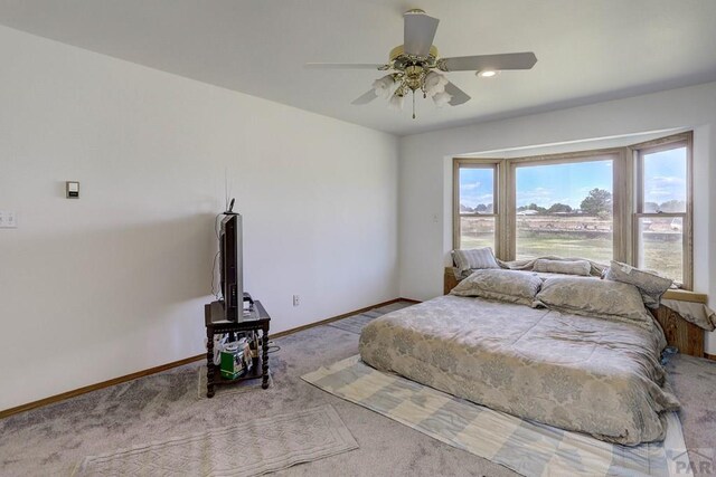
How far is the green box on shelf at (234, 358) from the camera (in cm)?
266.2
